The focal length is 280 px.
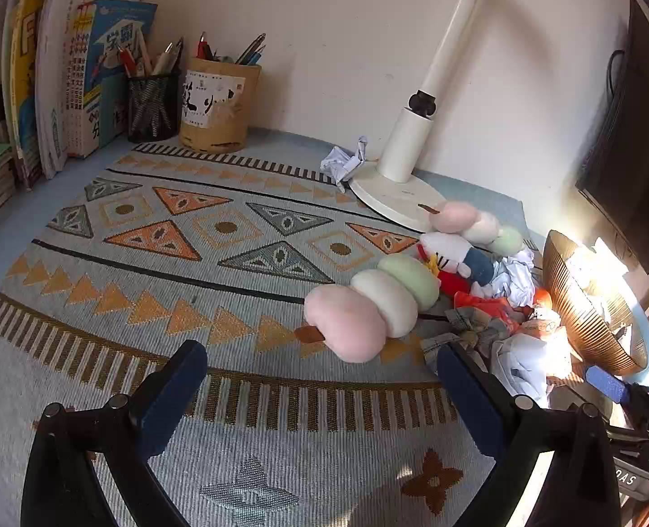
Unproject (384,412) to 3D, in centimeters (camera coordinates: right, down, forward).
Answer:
(3.6, 8.7, 14.3)

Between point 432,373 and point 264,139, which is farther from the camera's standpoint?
point 264,139

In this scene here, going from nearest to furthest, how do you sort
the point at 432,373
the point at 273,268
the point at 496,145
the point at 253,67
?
the point at 432,373 < the point at 273,268 < the point at 253,67 < the point at 496,145

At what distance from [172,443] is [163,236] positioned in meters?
0.154

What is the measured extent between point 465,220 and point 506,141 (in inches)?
12.87

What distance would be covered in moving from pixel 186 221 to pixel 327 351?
0.156 meters

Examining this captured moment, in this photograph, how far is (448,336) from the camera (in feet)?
0.578

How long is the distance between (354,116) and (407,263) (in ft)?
0.946

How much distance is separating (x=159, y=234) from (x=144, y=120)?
22.9 cm

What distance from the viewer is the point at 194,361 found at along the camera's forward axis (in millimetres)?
90

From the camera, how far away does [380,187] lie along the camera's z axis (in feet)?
1.097

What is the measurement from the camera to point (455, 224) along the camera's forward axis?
231 mm

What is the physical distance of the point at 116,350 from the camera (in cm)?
11.8

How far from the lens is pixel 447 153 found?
42.1cm

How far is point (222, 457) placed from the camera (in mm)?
101

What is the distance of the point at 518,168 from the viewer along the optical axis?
0.430m

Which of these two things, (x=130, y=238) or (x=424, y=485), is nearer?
(x=424, y=485)

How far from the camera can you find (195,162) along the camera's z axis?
0.289 metres

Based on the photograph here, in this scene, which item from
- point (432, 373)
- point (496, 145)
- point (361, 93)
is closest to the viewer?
point (432, 373)

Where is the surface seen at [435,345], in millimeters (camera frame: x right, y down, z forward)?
(77, 57, 174)

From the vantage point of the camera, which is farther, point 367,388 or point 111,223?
point 111,223

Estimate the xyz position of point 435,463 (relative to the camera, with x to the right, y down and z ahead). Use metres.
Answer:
(0.067, 0.118, 0.123)

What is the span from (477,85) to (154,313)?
0.514 metres
